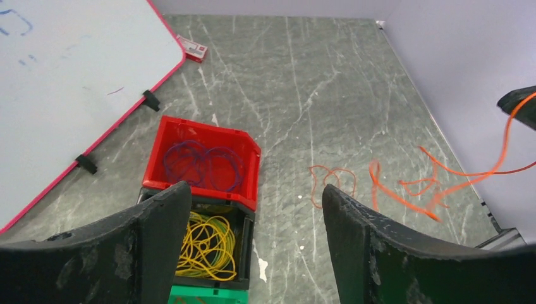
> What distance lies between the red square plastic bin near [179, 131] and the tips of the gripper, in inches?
13
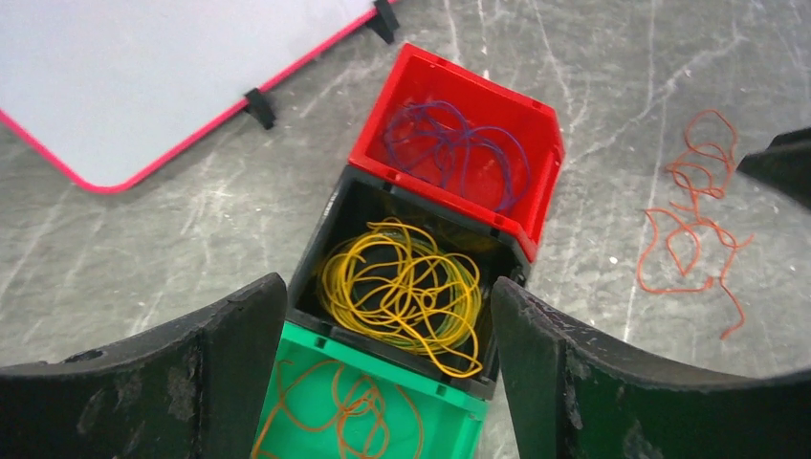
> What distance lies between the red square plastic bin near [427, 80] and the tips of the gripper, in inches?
10
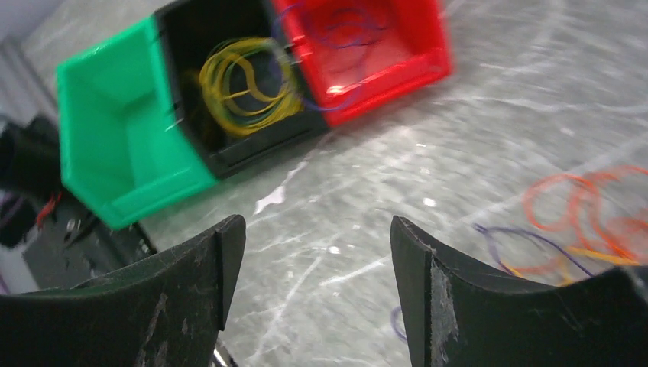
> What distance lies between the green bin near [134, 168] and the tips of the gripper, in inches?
13
